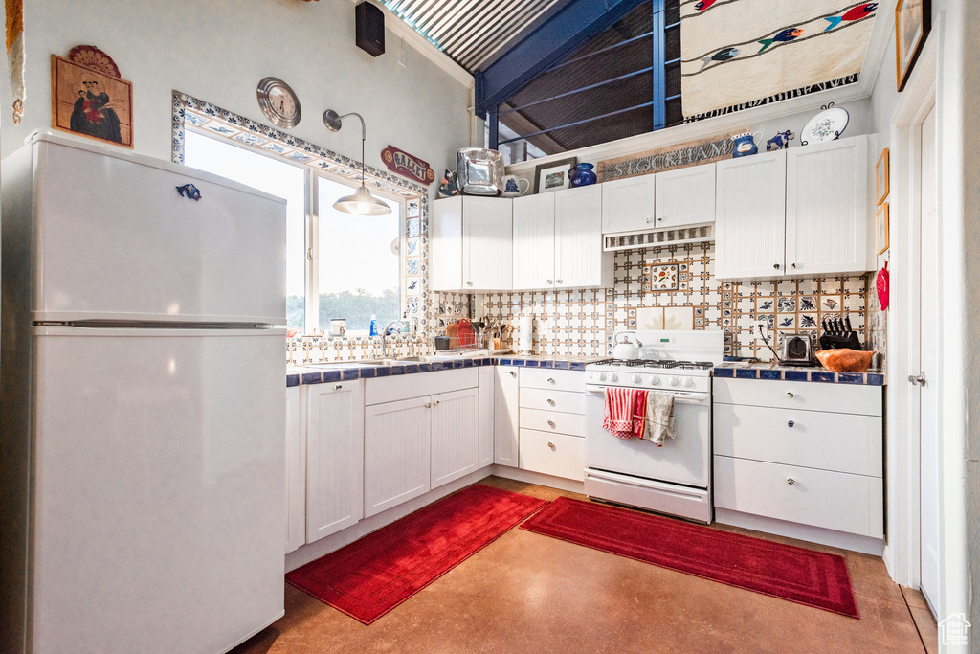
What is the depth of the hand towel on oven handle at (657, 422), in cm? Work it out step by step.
Endpoints: (662, 391), (658, 446)
Real span: about 31.5 cm
Apparent span = sqrt((662 - 658)^2 + (446 - 391)^2) = 55 px
Focal length: about 490 px
Distance from the camera = focal length * real span / apparent span = 490 * 31.5 / 55 = 280.6 cm
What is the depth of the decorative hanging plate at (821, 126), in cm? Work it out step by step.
Endpoints: (840, 107), (806, 144)
Real span: about 30.0 cm
Apparent span = sqrt((840 - 806)^2 + (144 - 107)^2) = 50 px
Distance from the camera = focal length * real span / apparent span = 490 * 30.0 / 50 = 294.0 cm
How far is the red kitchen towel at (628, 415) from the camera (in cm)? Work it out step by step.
Endpoints: (624, 387), (624, 438)
Real span: about 29.8 cm
Apparent span = 438 - 387 = 51 px
Distance from the camera = focal length * real span / apparent span = 490 * 29.8 / 51 = 286.3 cm
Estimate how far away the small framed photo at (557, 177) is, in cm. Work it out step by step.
Endpoints: (534, 170), (577, 162)
Real span: about 35.5 cm
Apparent span = sqrt((577 - 534)^2 + (170 - 162)^2) = 44 px
Distance from the camera = focal length * real span / apparent span = 490 * 35.5 / 44 = 395.3 cm
